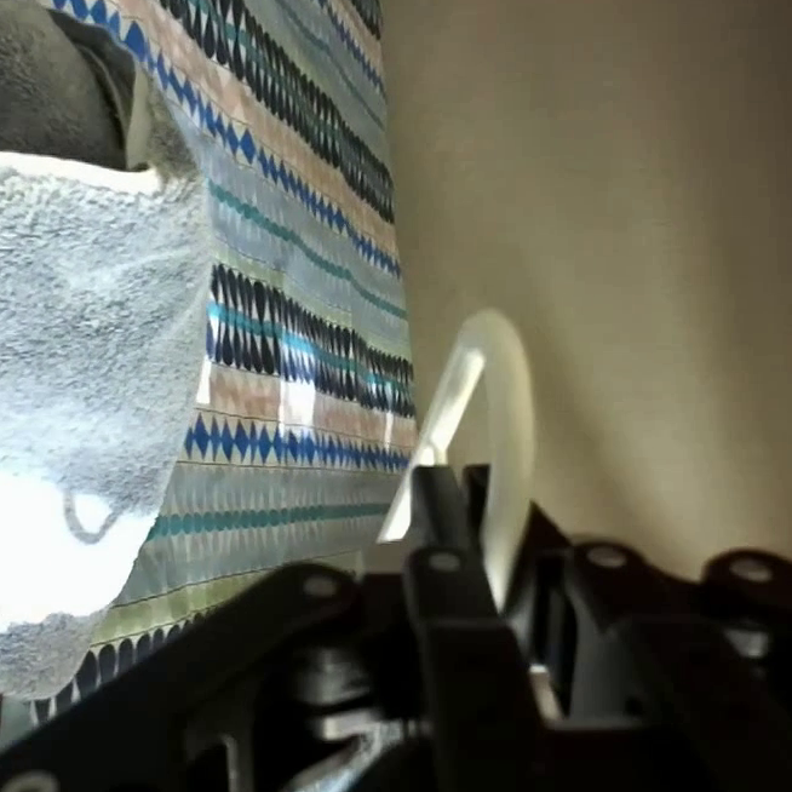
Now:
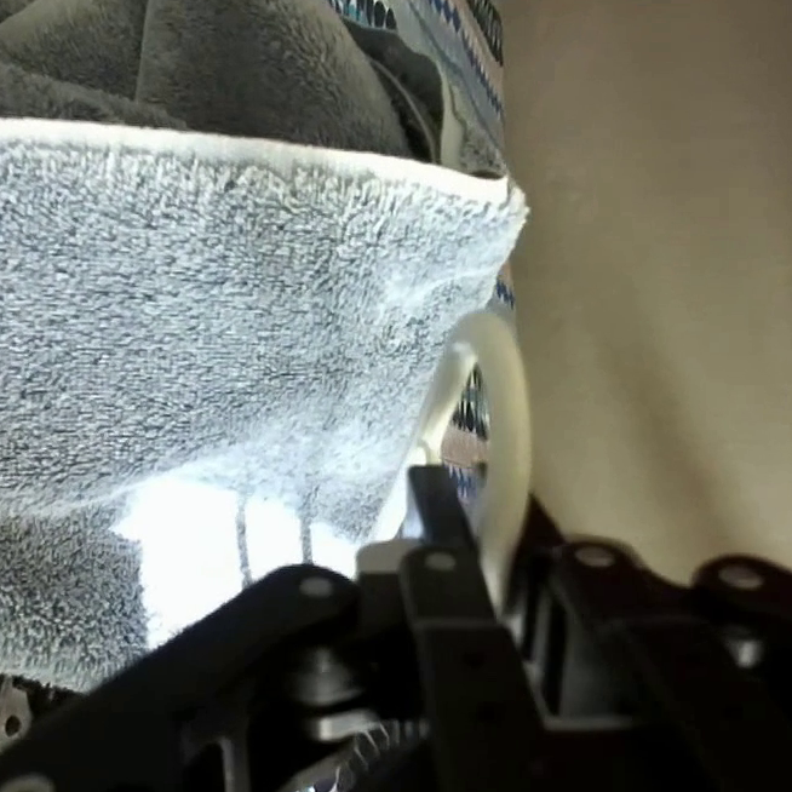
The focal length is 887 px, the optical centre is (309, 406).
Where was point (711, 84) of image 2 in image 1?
[585, 52]
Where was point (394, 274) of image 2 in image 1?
[61, 261]
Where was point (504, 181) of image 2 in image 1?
[155, 172]
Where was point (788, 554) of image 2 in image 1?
[677, 503]
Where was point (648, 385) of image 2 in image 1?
[538, 348]
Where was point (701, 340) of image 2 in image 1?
[585, 302]
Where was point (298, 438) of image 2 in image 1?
[14, 417]
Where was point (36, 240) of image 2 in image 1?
out of view
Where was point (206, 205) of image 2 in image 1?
out of view
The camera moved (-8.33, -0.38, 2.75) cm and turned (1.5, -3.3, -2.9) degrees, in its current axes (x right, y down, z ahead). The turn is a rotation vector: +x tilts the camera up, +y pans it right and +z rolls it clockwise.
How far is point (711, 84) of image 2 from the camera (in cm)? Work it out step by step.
In image 1: (585, 52)
Lens distortion: small
Without the rotation = (585, 52) rotated by (-1.5, 3.3, 2.9) degrees = (656, 88)
Parallax in x = 656 - 711 = -55 px
Pixels from centre = 656 - 309 = 347 px
Depth = (focal length * move right - pixels from centre * move ahead) / parallax = (887 * (-8.33) - 347 * 2.75) / (-55) = (-7388.71 - 954.25) / (-55) = -8342.96 / (-55) = 151.7 cm
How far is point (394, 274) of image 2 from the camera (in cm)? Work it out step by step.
In image 1: (61, 261)
Lens distortion: small
Without the rotation = (61, 261) rotated by (-1.5, 3.3, 2.9) degrees = (123, 276)
Parallax in x = 123 - 394 = -271 px
Pixels from centre = 123 - 309 = -186 px
Depth = (focal length * move right - pixels from centre * move ahead) / parallax = (887 * (-8.33) - (-186) * 2.75) / (-271) = (-7388.71 - (-511.5)) / (-271) = -6877.21 / (-271) = 25.4 cm
